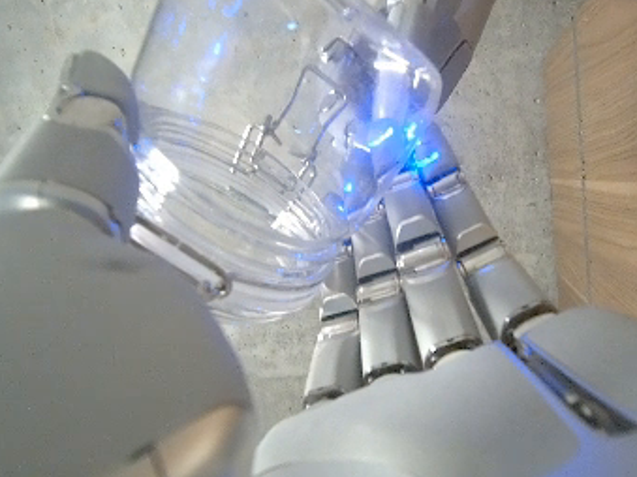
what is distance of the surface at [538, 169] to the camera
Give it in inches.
It's roughly 32 in from the lens.
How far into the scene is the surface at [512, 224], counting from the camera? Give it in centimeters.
Close to 84 cm.
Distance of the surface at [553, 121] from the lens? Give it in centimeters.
Looks like 74 cm.
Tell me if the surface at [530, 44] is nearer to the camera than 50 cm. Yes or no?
No
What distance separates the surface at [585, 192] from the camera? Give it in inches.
The depth is 23 in.
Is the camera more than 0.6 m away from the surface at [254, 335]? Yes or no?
Yes
